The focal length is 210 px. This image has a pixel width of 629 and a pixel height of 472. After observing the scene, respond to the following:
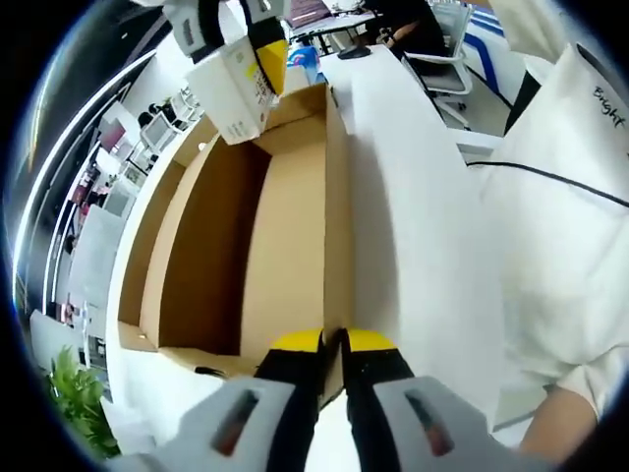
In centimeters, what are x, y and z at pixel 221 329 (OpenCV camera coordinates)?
(-12.3, 10.4, 19.7)

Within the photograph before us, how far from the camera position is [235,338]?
201mm

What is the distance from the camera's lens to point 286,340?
3.60 inches

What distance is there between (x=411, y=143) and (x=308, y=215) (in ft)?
0.528

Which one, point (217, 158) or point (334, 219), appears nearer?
point (334, 219)

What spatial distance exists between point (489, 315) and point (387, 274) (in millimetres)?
106

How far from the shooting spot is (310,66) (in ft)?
0.762

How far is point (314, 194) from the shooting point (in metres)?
0.242

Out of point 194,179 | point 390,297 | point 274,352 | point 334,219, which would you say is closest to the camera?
point 274,352

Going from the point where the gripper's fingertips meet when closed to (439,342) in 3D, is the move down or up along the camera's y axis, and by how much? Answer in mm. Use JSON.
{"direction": "down", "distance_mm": 36}

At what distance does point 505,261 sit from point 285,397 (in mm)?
215

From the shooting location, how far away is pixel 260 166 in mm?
303

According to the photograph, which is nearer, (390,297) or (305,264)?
(390,297)

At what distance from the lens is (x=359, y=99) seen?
0.306 m

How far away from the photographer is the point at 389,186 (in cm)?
21.4

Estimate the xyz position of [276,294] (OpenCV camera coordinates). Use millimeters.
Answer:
(-55, 58, 206)

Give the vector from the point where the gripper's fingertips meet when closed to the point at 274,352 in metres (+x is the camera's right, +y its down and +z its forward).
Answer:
(-0.022, 0.000, -0.045)

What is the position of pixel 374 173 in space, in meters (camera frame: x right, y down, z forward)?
(0.053, -0.076, 0.228)

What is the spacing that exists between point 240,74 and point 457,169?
229 millimetres

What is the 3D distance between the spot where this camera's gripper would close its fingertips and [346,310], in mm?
27

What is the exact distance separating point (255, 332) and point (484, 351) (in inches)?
8.87

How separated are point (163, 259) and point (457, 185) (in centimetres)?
32.8

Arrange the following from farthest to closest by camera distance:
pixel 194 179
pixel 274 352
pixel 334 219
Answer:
1. pixel 194 179
2. pixel 334 219
3. pixel 274 352

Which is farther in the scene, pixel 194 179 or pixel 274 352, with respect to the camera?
pixel 194 179

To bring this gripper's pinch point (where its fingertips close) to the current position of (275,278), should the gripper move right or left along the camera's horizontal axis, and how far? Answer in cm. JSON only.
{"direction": "left", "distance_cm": 5.5}

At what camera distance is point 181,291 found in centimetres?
16.2

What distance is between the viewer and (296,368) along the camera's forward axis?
2.70 inches
